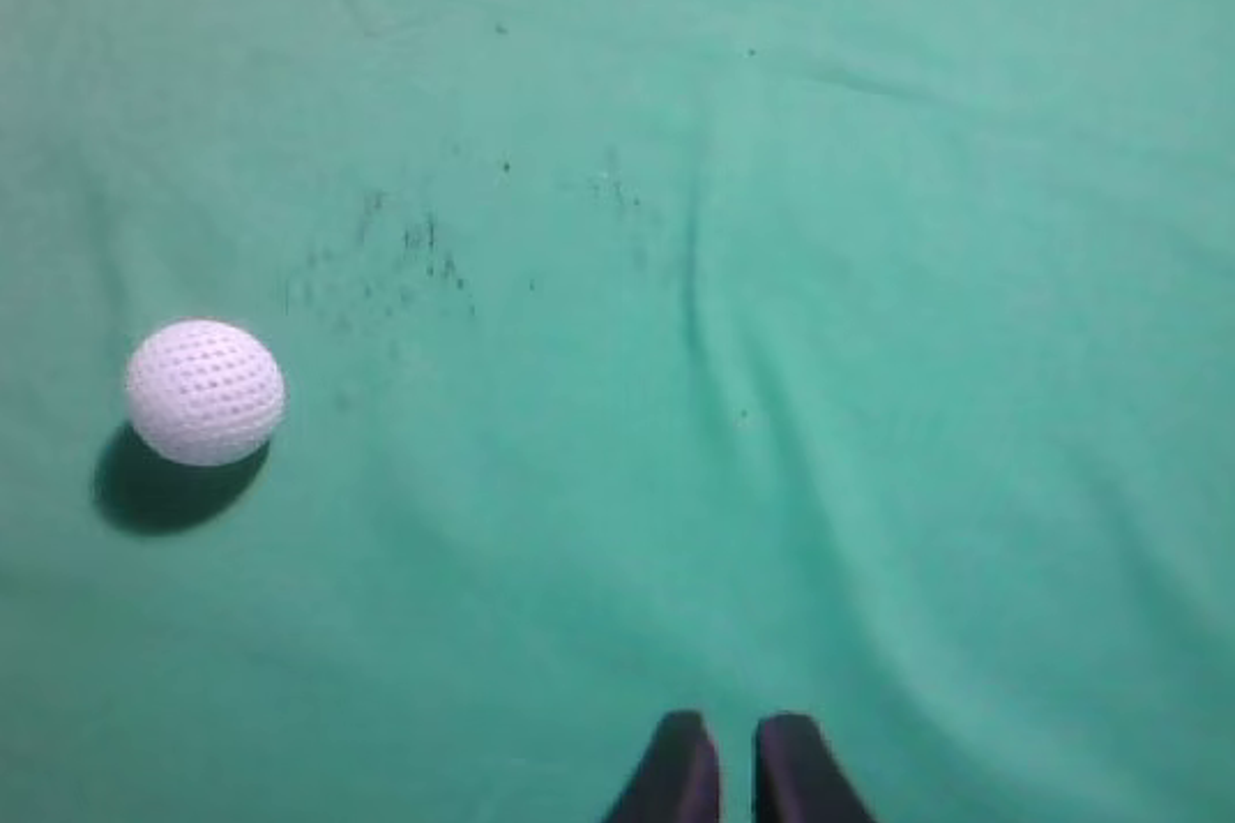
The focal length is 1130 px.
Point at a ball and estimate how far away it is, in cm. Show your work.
Position in the image: (206, 393)
Edges: (206, 319), (206, 466)
Apparent span = 466 - 319 = 147 px
Real span ≈ 4.0 cm
Distance = focal length × real span / apparent span = 1130 × 4.0 / 147 = 30.7 cm
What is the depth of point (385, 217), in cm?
35.9
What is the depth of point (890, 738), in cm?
31.7
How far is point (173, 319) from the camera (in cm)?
34.4
